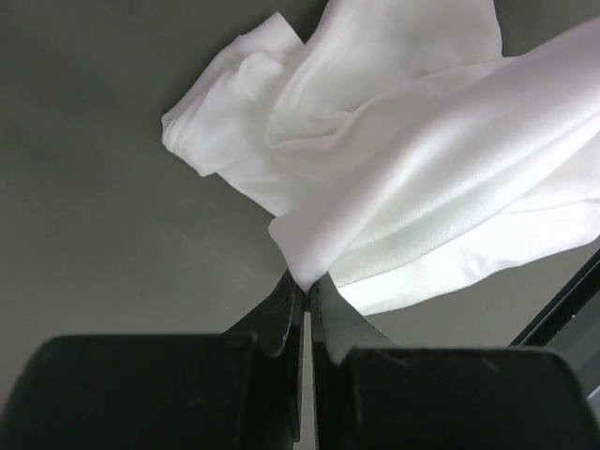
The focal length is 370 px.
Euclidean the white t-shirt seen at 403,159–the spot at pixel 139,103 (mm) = 151
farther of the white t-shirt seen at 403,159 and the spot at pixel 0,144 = spot at pixel 0,144
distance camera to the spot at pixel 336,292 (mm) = 111
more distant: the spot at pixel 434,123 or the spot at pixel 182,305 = spot at pixel 182,305
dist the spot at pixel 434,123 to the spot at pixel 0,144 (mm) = 215
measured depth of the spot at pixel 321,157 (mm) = 194
